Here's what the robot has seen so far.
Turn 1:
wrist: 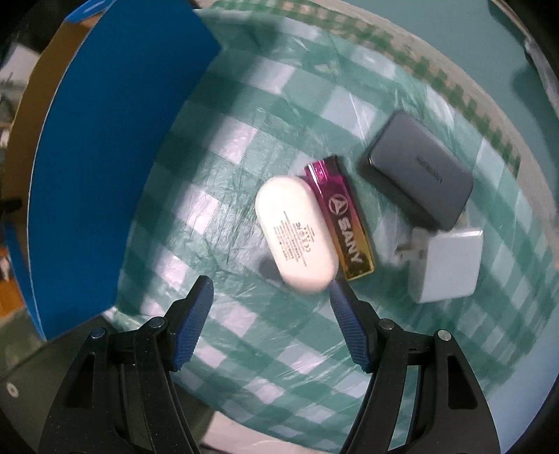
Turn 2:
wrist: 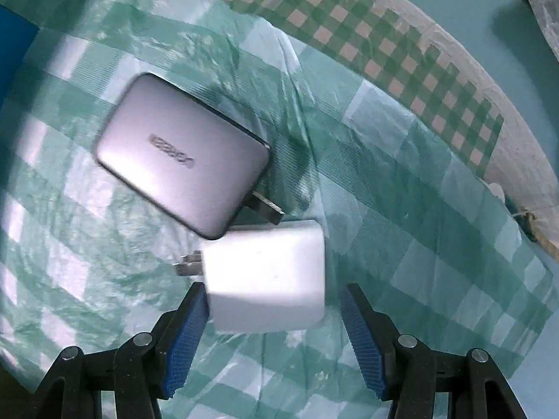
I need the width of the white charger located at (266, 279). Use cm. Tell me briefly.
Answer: The white charger located at (266, 279) is roughly 5.1 centimetres across.
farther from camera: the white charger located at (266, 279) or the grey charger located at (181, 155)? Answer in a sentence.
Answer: Comparing the white charger located at (266, 279) with the grey charger located at (181, 155), the object at greater depth is the white charger.
